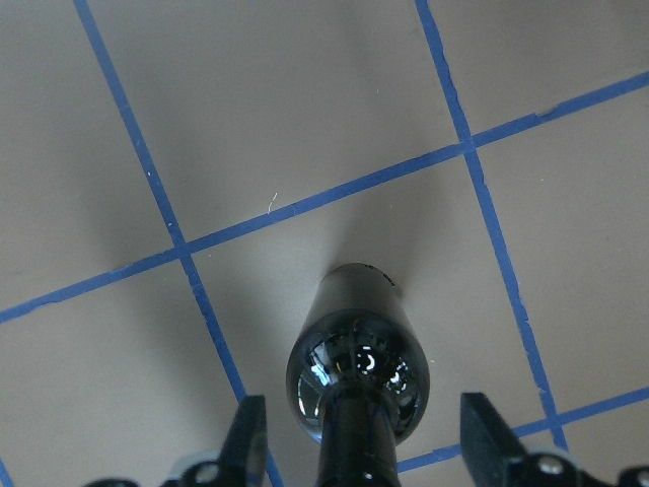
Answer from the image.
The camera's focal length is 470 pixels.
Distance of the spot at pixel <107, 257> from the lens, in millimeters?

390

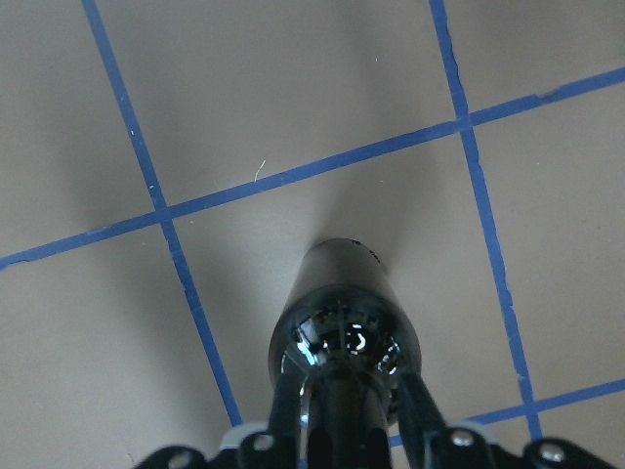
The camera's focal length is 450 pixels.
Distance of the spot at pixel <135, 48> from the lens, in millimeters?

335

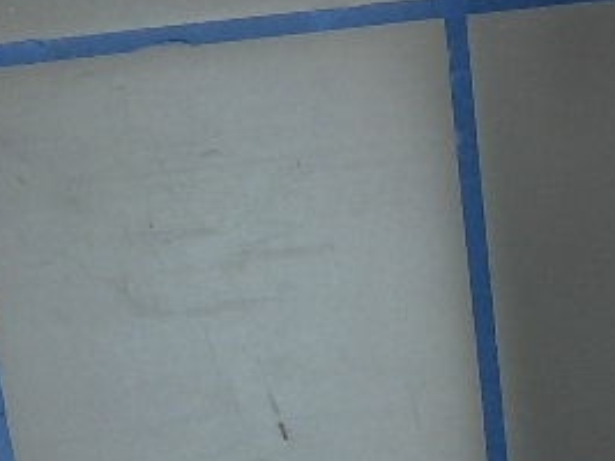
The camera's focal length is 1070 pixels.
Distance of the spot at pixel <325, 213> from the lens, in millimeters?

501

